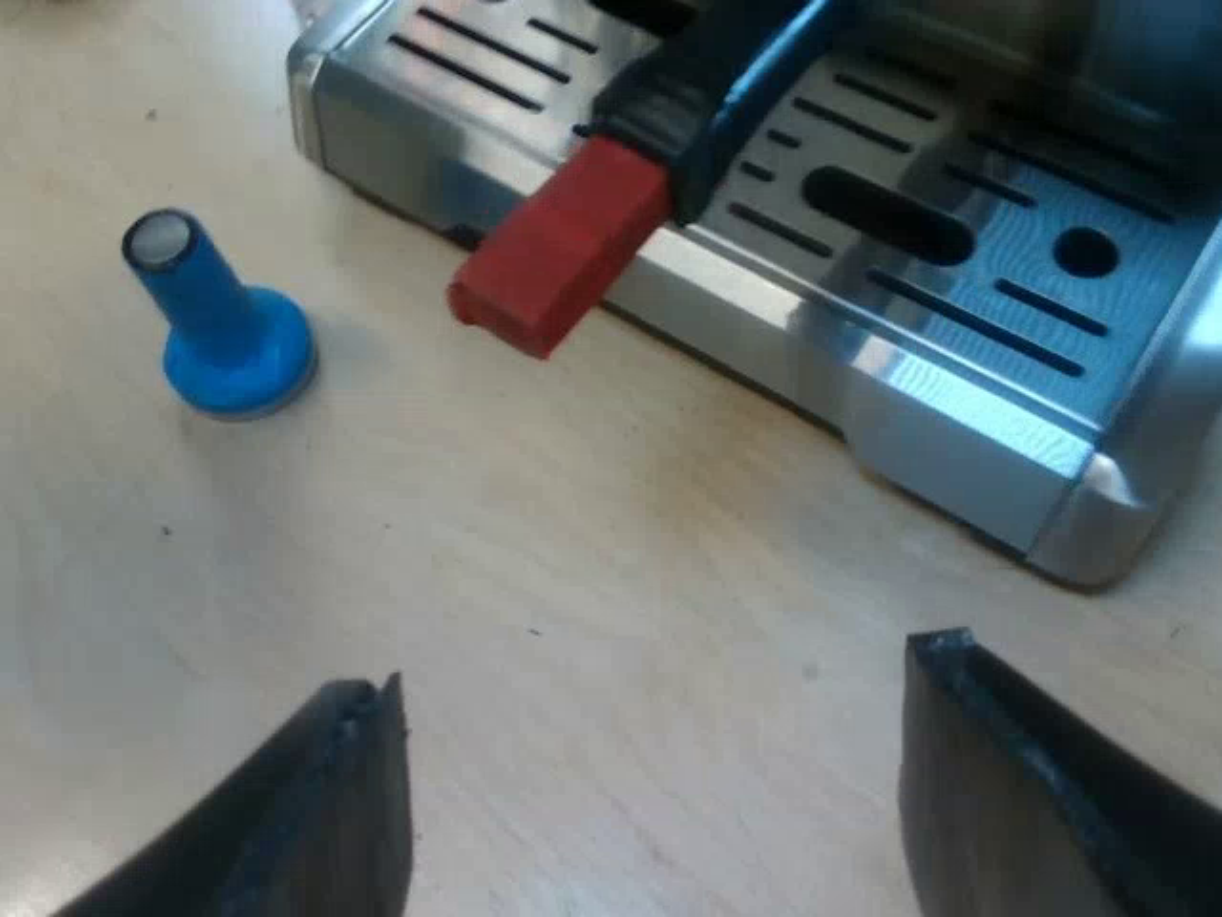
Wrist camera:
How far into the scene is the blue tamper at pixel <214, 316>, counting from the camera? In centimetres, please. The depth is 37.5 cm.
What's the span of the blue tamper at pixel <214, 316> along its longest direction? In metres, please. My estimate is 0.073 m.
